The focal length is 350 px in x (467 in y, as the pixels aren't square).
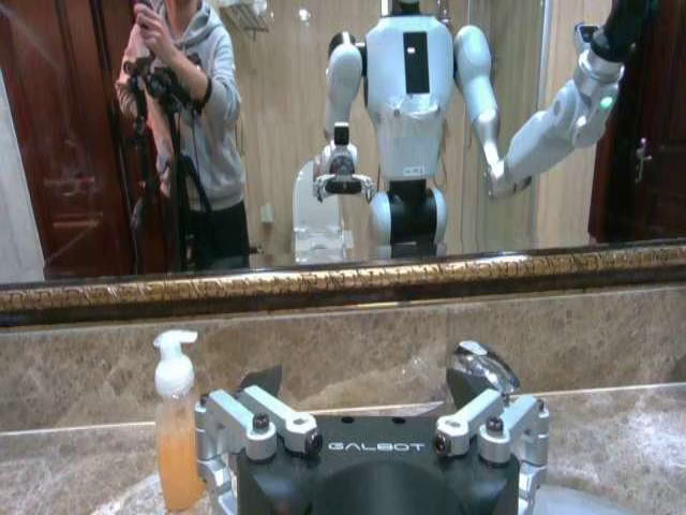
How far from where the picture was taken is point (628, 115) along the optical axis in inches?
50.29

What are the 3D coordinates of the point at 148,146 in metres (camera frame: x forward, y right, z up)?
(1.349, -0.760, 0.335)

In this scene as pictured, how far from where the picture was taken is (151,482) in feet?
1.319

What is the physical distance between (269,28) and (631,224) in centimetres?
216.1

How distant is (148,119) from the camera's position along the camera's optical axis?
134.8 centimetres

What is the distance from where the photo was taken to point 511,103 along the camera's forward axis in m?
2.000

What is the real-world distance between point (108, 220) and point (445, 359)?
66.94 inches

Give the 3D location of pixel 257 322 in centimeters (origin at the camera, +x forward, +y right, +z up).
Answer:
(45.3, -11.4, -5.8)

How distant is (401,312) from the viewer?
458 millimetres

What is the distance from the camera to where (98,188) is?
1.597 metres

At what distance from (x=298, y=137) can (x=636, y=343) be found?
7.427 feet

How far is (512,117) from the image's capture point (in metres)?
1.983

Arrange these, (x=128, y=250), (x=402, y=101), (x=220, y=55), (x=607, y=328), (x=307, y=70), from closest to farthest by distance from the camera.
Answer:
1. (x=607, y=328)
2. (x=402, y=101)
3. (x=220, y=55)
4. (x=128, y=250)
5. (x=307, y=70)

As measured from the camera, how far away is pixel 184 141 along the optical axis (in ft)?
4.427

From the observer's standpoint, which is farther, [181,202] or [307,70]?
[307,70]

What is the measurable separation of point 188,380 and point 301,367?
0.480ft

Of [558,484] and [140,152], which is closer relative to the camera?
[558,484]
